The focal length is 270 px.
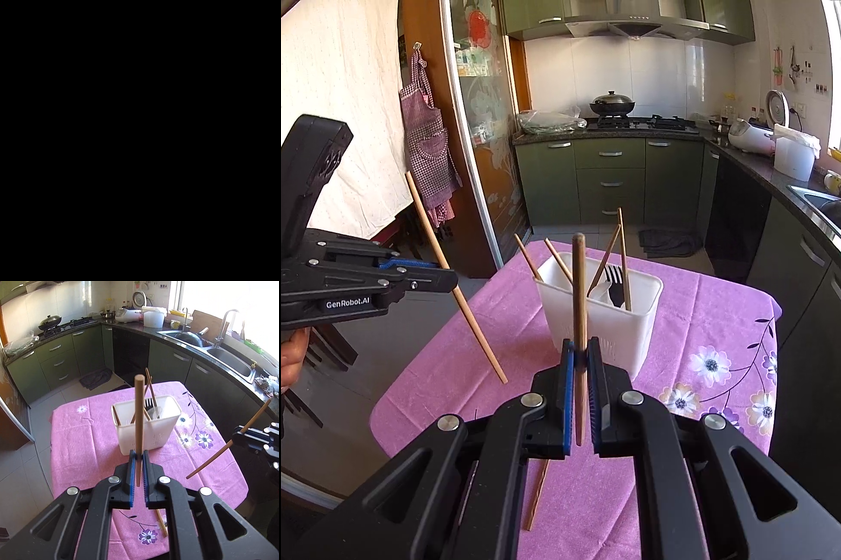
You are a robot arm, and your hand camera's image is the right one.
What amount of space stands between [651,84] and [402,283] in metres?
2.288

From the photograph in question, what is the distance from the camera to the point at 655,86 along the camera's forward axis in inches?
63.39

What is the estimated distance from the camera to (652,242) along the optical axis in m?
1.848

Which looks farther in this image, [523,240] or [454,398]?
[523,240]

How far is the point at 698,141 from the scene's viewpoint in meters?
1.388

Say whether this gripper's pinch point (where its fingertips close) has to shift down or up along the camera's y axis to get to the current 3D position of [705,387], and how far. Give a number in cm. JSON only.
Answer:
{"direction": "down", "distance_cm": 12.0}

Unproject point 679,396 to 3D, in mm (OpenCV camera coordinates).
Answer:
(165, 165, 324)

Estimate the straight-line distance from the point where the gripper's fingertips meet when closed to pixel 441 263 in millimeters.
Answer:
133

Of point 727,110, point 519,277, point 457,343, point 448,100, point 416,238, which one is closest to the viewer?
point 457,343

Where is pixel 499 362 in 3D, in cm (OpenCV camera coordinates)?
(-10.1, 13.5, 41.4)

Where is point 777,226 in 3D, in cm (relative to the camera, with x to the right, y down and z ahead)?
(77.6, -19.9, 70.6)

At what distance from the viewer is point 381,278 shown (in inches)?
5.18

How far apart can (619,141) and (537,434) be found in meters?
1.771

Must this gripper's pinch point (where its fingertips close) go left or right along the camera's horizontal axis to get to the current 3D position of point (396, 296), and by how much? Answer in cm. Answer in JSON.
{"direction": "left", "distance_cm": 11.0}

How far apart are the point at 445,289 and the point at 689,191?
1.874 meters

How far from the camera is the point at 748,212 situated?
3.088 feet

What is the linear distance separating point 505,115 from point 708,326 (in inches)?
69.60

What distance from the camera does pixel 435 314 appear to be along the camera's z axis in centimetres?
158.3

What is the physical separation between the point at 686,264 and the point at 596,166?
899mm

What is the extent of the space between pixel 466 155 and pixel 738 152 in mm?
1407

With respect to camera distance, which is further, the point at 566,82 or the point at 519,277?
the point at 566,82

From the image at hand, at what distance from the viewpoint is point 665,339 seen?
404 mm

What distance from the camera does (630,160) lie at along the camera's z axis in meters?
1.593

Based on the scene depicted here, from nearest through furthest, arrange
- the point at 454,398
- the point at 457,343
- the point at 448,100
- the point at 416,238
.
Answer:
the point at 454,398, the point at 457,343, the point at 448,100, the point at 416,238

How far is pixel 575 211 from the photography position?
76.65 inches

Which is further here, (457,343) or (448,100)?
(448,100)

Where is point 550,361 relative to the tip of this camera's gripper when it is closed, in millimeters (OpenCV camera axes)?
(-25, 88, 275)
